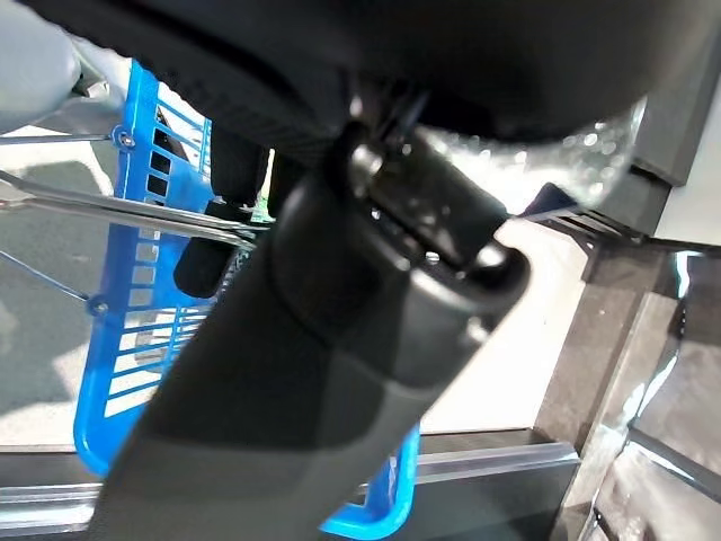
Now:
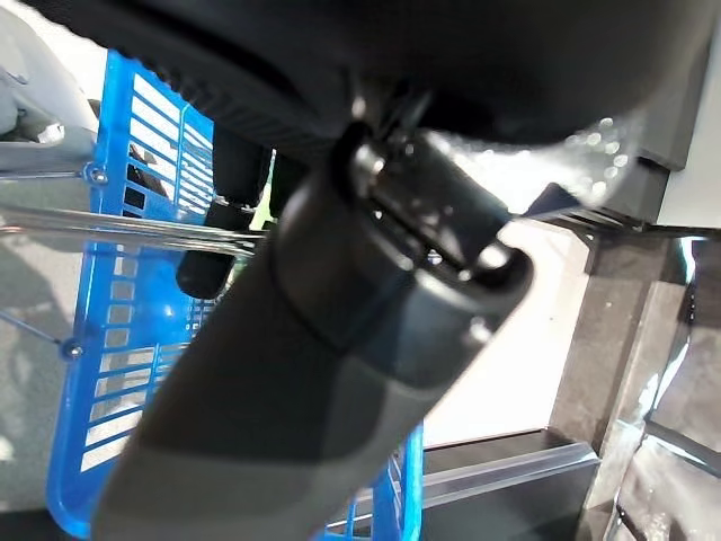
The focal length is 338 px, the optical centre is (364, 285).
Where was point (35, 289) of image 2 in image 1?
[61, 242]
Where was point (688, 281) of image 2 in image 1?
[681, 295]
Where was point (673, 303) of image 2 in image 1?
[664, 316]
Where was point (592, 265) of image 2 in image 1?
[589, 273]
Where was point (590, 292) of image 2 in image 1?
[586, 299]
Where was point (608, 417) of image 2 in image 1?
[592, 420]
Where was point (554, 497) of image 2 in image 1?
[534, 492]
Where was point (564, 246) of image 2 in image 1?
[564, 252]
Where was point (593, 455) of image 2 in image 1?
[574, 455]
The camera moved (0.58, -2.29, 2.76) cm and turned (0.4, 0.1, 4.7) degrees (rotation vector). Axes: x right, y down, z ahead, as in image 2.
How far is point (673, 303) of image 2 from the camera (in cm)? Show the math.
Match in image 1: (664, 316)
Lens distortion: small
Corrected for the turn = (664, 316) rotated by (-0.4, -0.1, -4.7) degrees = (665, 294)
Disparity in y = 294 - 303 = -9 px, too small to triangulate
Estimated depth: about 77.4 cm
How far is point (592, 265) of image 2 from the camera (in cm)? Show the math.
Match in image 1: (589, 273)
Lens distortion: small
Corrected for the turn = (589, 273) rotated by (-0.4, -0.1, -4.7) degrees = (586, 257)
Disparity in y = 257 - 265 = -8 px, too small to triangulate
Estimated depth: about 84.1 cm
